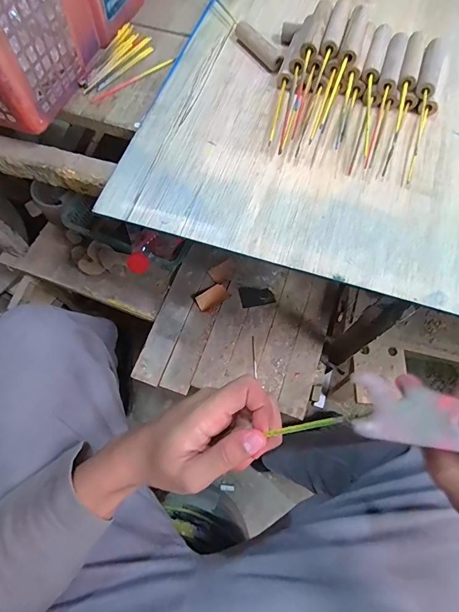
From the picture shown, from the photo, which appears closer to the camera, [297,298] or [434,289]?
[434,289]

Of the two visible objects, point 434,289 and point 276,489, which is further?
point 276,489

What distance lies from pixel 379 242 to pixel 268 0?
1.287 ft

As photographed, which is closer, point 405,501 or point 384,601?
point 384,601

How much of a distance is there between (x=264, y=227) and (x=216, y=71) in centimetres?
23.2

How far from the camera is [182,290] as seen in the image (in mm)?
673

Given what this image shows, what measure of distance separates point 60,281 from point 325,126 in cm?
53.6

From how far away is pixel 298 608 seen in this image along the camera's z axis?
346 millimetres

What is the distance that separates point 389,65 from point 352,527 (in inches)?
20.08

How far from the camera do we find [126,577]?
0.35 m

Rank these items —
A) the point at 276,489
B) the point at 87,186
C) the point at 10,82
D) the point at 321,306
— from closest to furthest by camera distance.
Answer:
the point at 10,82, the point at 87,186, the point at 321,306, the point at 276,489

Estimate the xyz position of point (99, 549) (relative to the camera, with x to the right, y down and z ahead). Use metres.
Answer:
(-0.132, 0.247, 0.357)

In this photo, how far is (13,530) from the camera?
0.28m

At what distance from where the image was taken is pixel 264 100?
0.41 metres

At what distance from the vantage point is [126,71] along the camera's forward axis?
430mm

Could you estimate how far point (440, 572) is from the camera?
36.7cm

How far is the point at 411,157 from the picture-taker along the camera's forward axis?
0.37 meters

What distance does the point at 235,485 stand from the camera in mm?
831

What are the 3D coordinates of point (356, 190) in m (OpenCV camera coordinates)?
(0.130, -0.118, 0.358)

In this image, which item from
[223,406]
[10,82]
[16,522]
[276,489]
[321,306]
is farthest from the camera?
[276,489]

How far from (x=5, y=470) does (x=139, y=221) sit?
0.893 feet

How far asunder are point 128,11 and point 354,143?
35.5 centimetres

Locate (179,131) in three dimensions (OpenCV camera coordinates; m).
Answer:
(-0.055, -0.193, 0.388)
